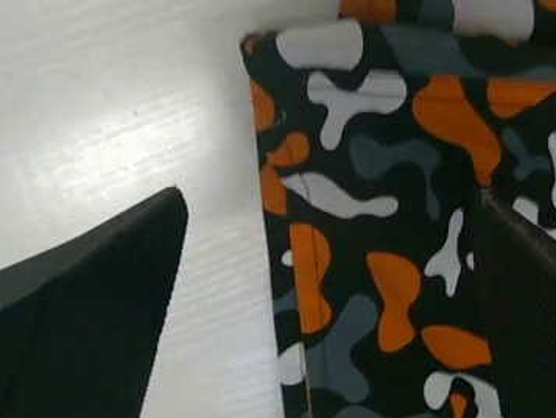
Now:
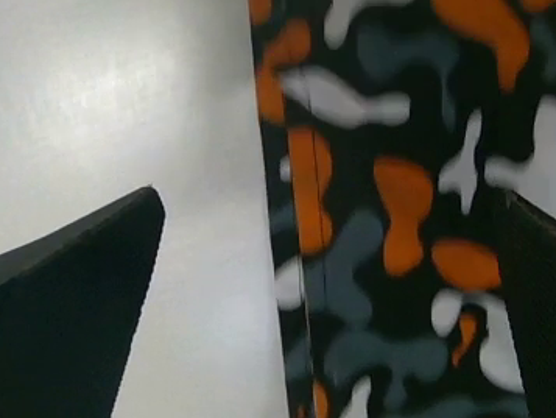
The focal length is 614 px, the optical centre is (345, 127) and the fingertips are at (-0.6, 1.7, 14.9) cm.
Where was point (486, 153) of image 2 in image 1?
[468, 244]
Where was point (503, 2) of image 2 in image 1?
[477, 112]
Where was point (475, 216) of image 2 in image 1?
[460, 297]
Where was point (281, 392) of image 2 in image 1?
out of view
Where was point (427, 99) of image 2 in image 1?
[413, 196]
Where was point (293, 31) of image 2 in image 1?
[293, 136]
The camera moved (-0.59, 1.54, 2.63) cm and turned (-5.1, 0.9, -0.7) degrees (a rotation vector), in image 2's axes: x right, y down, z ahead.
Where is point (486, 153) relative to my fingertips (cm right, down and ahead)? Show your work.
Match in image 1: (468, 244)
Lens distortion: small
Corrected for the turn = (468, 244) rotated by (5.1, -0.9, 0.7) degrees = (455, 189)
Disparity in y = 189 - 153 = 36 px
Pixels from centre = 189 - 127 = 62 px
Depth = (focal length · move down - pixels from centre · move ahead) / disparity = (614 · 1.54 - 62 · 2.63) / 36 = (945.56 - 163.06) / 36 = 782.5 / 36 = 21.7 cm
Right of the camera = (x - centre x) · depth / focal length = (486 - 345) · 21.7 / 614 = 5.0 cm
Down from the camera = (y - centre y) · depth / focal length = (153 - 127) · 21.7 / 614 = 0.9 cm
From the fingertips = (right, down, depth) - fingertips = (5.0, 0.9, 21.7) - (-0.6, 1.7, 14.9) = (5.6, -0.8, 6.8) cm
Between the fingers? no
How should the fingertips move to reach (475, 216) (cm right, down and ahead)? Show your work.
Match in image 1: (460, 297)
Lens distortion: small
Corrected for the turn = (460, 297) rotated by (5.1, -0.9, 0.7) degrees = (446, 240)
Disparity in x = 446 - 475 = -29 px
Pixels from centre = 446 - 345 = 101 px
Depth = (focal length · move right - pixels from centre · move ahead) / disparity = (614 · (-0.59) - 101 · 2.63) / (-29) = (-362.26 - 265.63) / (-29) = -627.89 / (-29) = 21.7 cm
Right of the camera = (x - centre x) · depth / focal length = (475 - 345) · 21.7 / 614 = 4.6 cm
Down from the camera = (y - centre y) · depth / focal length = (216 - 127) · 21.7 / 614 = 3.1 cm
From the fingertips = (right, down, depth) - fingertips = (4.6, 3.1, 21.7) - (-0.6, 1.7, 14.9) = (5.2, 1.4, 6.8) cm
Between the fingers? no
